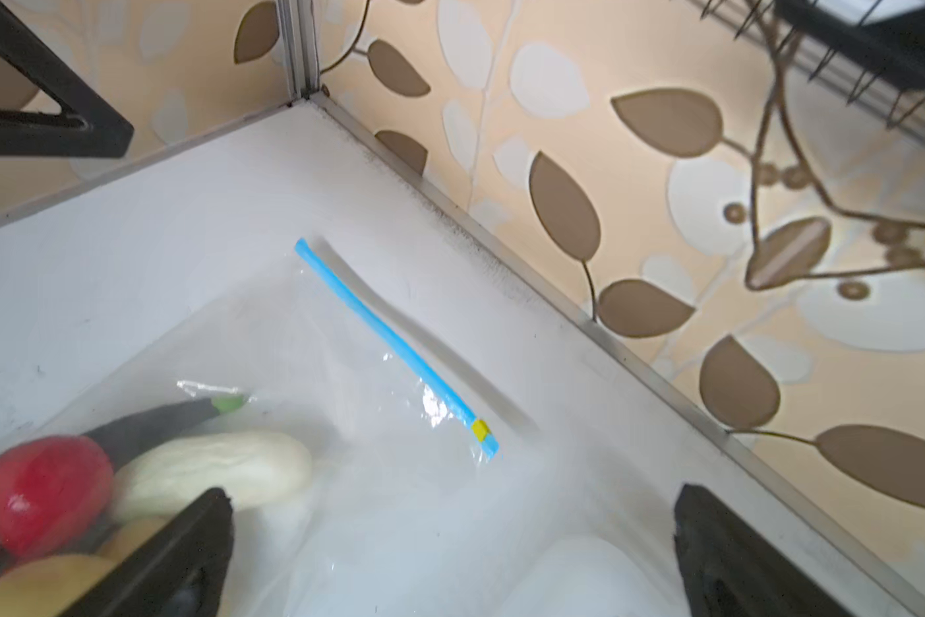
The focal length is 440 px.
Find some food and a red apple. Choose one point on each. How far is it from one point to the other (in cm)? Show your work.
Food: at (251, 462), depth ≈ 30.1 cm
Red apple: at (45, 487), depth ≈ 24.8 cm
Difference in the image plane ≈ 9.2 cm
Depth difference = 30.1 - 24.8 = 5.3 cm
Distance = √(difference in the image plane² + depth difference²) = √(9.2² + 5.3²) = 10.6 cm
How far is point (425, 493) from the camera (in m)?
0.352
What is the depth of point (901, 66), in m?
0.136
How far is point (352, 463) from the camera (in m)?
0.357
